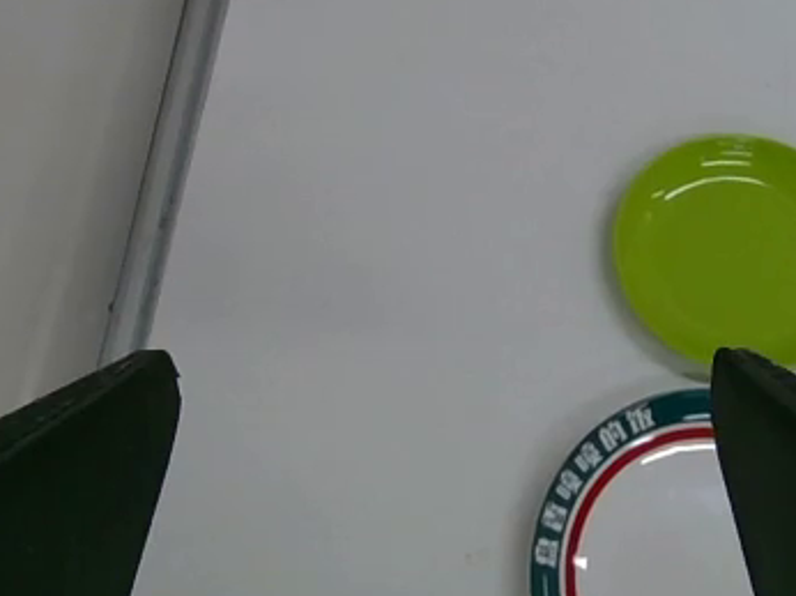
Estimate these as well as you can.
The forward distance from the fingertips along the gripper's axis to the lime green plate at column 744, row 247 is 26.3 centimeters.
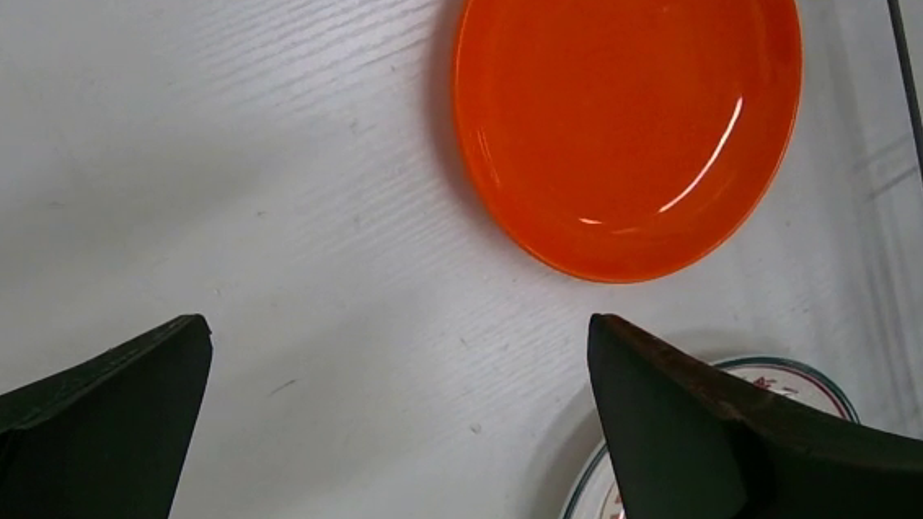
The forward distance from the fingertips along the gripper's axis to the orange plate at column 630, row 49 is 13.5 centimeters.
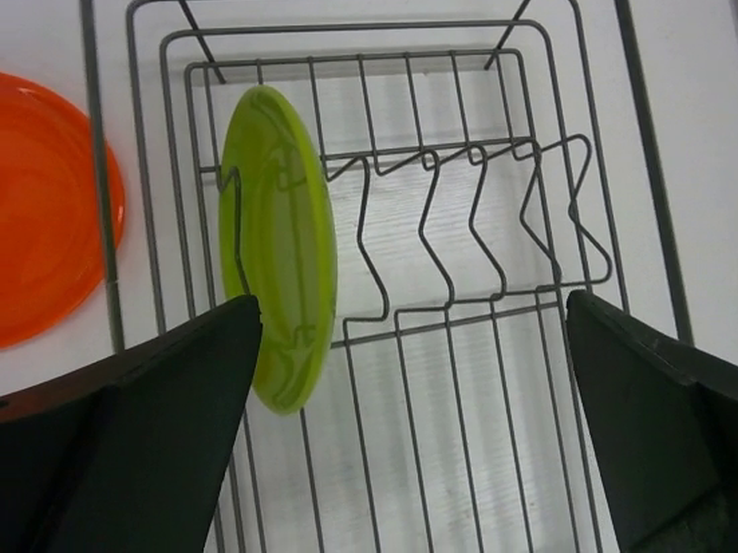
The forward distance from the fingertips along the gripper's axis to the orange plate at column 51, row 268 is 9.2 centimeters.
